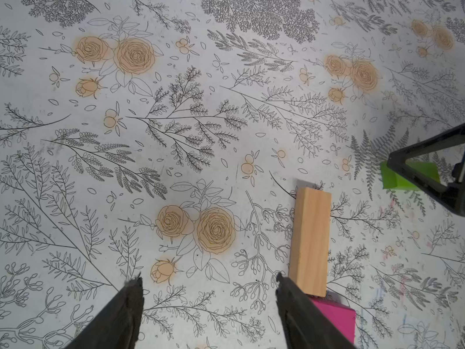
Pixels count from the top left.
The sideways and vertical offset from the gripper's axis to the pink block at (341,314) is 11.9 cm right and 9.0 cm down.
Measured at the fingertips, my distance to the green block at (393,181) is 24.1 cm.
The pink block at (341,314) has a depth from the camera of 17.1 cm.
